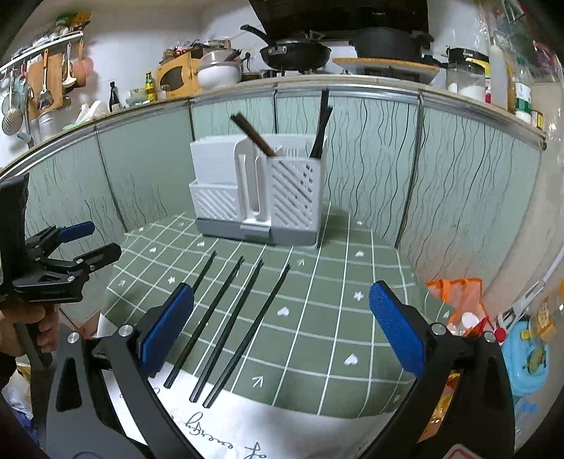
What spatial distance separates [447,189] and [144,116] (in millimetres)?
1063

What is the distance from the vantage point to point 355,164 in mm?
602

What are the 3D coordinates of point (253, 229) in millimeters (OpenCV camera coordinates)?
(-45, 7, 374)

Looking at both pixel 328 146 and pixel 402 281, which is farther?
pixel 328 146

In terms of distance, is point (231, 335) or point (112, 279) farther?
point (112, 279)

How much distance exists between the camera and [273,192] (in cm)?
33.7

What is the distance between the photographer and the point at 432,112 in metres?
0.393

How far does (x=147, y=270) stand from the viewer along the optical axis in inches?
13.37

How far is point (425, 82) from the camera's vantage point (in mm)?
635

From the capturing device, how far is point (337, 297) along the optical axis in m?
0.288

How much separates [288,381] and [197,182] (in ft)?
1.198

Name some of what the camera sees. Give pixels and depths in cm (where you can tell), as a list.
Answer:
- white printed cloth (247,431)
- orange bag (455,293): 45.1 cm
- white slotted utensil holder (261,191): 35.1 cm
- green checked mat (335,282): 31.0 cm

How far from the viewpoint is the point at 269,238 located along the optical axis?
0.382 meters

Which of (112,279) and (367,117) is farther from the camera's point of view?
(367,117)

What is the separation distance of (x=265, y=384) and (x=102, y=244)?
802 mm

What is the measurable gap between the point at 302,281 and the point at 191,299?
0.763ft

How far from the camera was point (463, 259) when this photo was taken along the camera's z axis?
0.510m

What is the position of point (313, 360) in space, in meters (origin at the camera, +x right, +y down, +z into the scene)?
(0.039, 0.154, 0.212)
